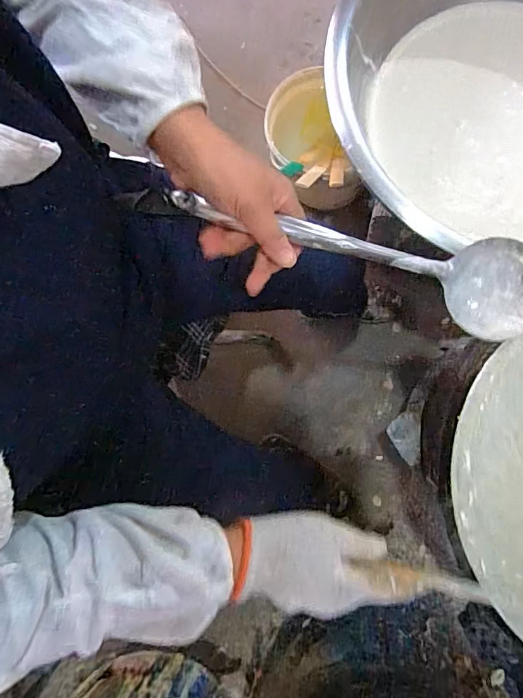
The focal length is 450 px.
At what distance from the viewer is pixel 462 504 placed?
1.466 feet

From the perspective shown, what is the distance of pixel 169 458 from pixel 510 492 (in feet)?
1.37

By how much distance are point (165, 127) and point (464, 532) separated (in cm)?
45.5

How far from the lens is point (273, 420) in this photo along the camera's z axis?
116.2cm

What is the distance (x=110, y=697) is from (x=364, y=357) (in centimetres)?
78.1

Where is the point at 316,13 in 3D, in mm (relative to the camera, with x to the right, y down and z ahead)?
(177, -1073, 1297)

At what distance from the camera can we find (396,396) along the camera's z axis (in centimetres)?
110.8

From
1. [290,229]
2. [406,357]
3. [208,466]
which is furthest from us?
[406,357]

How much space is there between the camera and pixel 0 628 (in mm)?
366

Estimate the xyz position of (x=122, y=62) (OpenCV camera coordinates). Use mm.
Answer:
(-94, -205, 318)

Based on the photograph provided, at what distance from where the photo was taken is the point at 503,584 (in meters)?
0.43

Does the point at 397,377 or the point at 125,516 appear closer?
the point at 125,516

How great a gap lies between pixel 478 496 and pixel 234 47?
4.733ft

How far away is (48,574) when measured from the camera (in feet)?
1.25

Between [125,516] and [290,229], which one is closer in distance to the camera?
[290,229]

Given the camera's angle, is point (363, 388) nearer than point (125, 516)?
No

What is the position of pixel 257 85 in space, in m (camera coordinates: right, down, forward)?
(-0.004, -0.778, 1.249)

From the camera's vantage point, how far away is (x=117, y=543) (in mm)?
403

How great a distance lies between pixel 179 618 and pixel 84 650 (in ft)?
0.22

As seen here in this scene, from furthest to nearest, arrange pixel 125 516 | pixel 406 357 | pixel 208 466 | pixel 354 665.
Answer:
pixel 406 357 → pixel 208 466 → pixel 354 665 → pixel 125 516

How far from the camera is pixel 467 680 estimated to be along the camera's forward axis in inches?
20.98

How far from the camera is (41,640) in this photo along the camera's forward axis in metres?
0.37

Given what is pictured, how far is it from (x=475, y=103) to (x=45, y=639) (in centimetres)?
89.4
